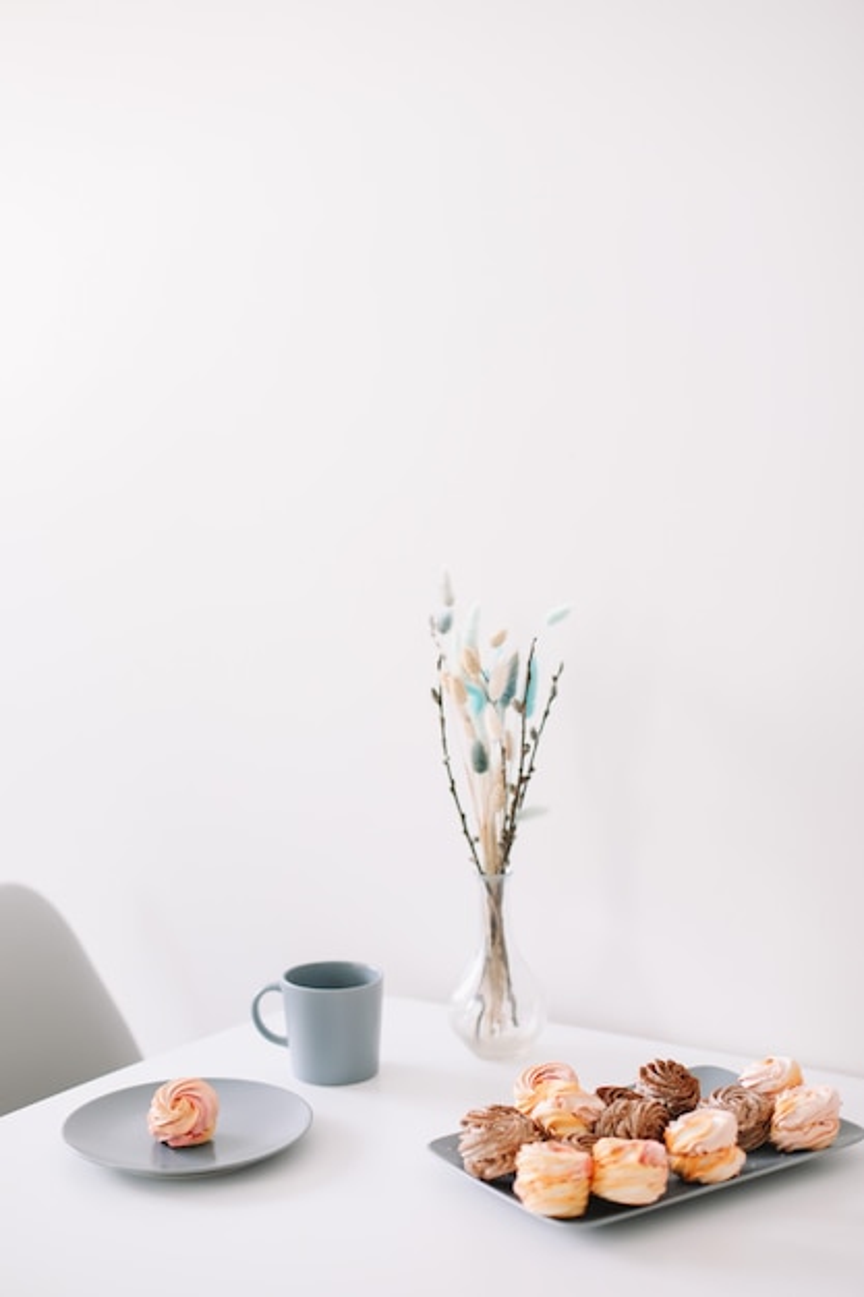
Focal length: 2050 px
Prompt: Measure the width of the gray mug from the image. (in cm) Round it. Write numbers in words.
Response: ten centimetres

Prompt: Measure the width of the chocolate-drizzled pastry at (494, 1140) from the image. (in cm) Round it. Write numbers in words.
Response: six centimetres

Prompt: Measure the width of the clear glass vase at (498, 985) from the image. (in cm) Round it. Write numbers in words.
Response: seven centimetres

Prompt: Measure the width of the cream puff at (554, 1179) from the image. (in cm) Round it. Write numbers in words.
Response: six centimetres

